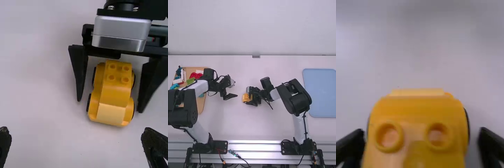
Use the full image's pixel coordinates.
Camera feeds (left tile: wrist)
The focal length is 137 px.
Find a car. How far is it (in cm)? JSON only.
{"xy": [112, 92], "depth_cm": 16.1}
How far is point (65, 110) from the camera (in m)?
0.203
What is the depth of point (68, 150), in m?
0.177
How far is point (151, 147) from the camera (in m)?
0.083
